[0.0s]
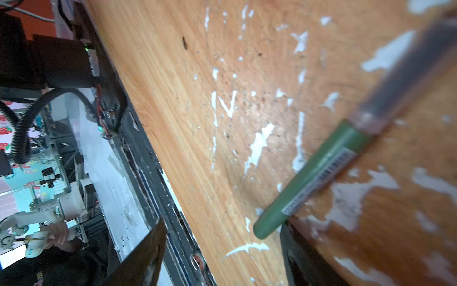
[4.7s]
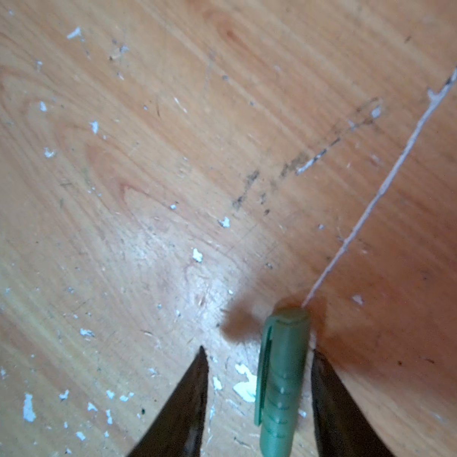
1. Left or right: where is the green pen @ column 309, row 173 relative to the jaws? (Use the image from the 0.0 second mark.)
Right!
